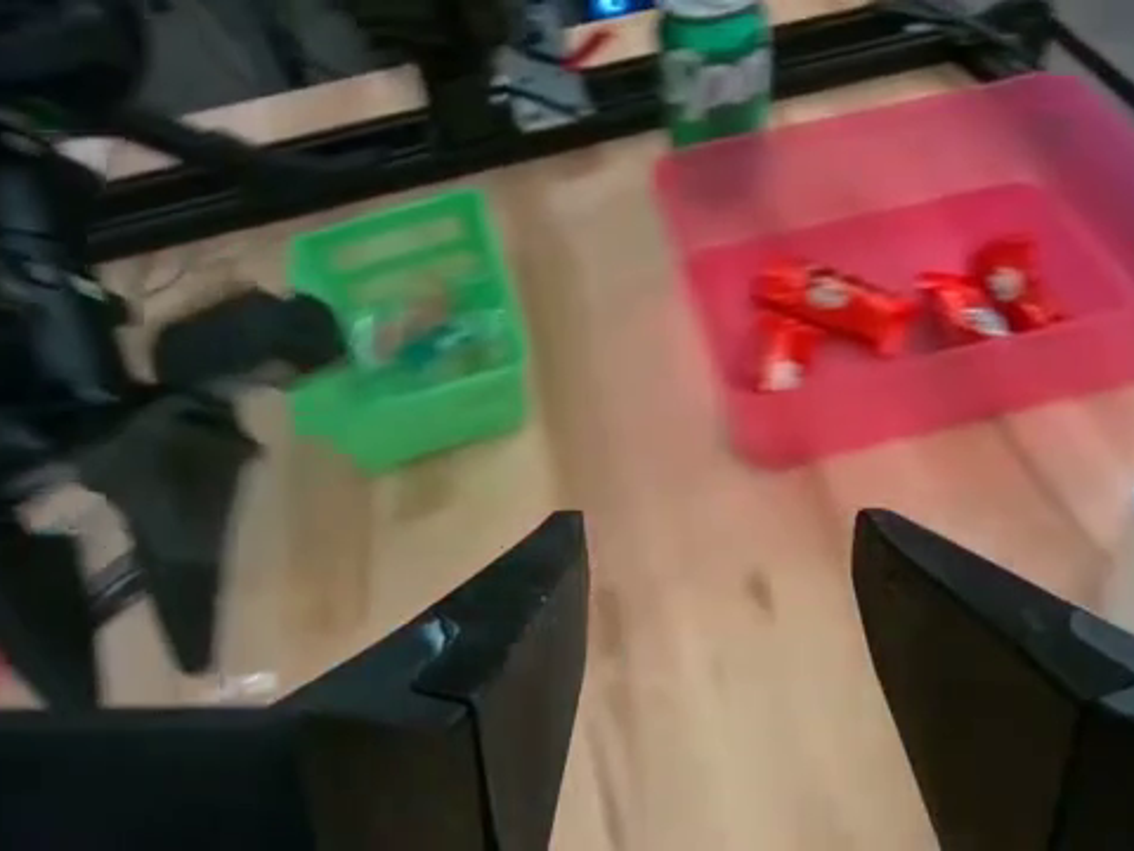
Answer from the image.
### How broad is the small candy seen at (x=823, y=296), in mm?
31

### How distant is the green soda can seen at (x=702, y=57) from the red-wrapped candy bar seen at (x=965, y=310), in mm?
196

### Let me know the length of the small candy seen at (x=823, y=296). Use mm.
85

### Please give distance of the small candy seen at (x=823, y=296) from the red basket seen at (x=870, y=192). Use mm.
102

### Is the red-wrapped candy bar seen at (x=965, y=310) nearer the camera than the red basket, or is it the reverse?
red-wrapped candy bar

